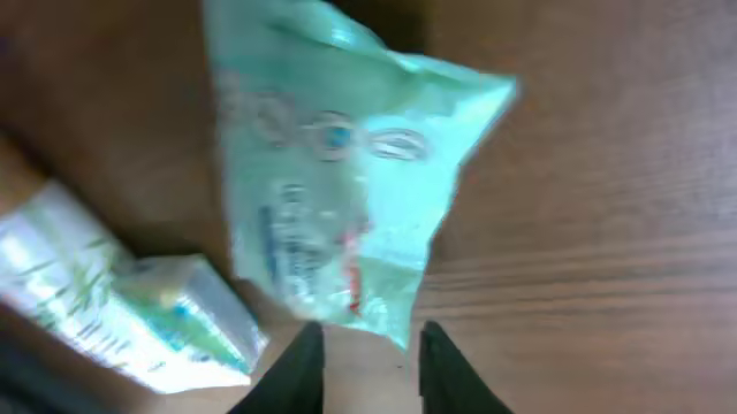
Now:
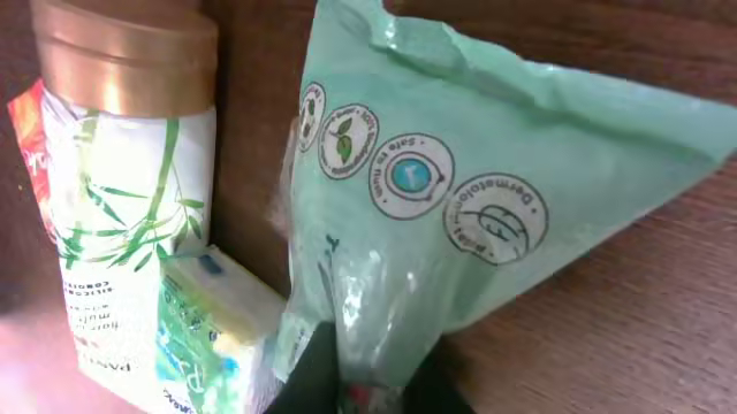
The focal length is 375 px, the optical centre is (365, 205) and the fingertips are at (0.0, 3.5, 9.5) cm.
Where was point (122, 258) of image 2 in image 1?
[86, 302]
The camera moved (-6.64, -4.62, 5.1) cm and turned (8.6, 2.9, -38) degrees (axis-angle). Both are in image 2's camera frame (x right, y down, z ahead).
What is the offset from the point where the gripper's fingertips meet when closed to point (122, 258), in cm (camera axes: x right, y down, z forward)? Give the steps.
Same point in image 1: (86, 302)
Lens distortion: small
With the camera's turn undone = (86, 302) rotated by (-8.6, -2.9, 38) degrees = (34, 152)
Disparity in y = 152 - 258 = -106 px
Pixels from centre = 152 - 205 = -53 px
Depth = (focal length · move down - pixels from centre · move ahead) / disparity = (375 · (-4.62) - (-53) · 5.1) / (-106) = (-1732.5 - (-270.3)) / (-106) = -1462.2 / (-106) = 13.8 cm
Right of the camera = (x - centre x) · depth / focal length = (122 - 365) · 13.8 / 375 = -8.9 cm
Down from the camera = (y - centre y) · depth / focal length = (258 - 205) · 13.8 / 375 = 2.0 cm
Offset = (right, down, depth) - fingertips = (-8.9, 2.0, 13.8) - (0.0, 3.5, 9.5) = (-8.9, -1.5, 4.3) cm
Between the fingers? no
